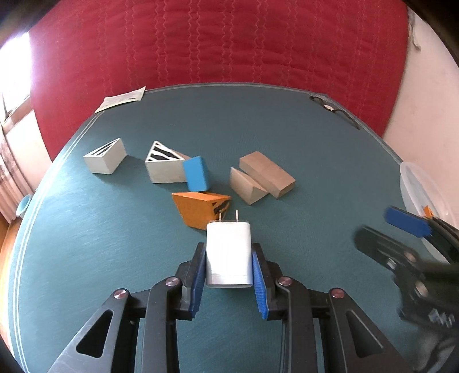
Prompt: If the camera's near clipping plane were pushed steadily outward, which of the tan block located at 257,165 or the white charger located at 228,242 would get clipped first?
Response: The white charger

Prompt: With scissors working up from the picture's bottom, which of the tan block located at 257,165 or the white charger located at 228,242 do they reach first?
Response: The white charger

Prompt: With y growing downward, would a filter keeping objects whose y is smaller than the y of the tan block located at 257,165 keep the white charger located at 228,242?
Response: No

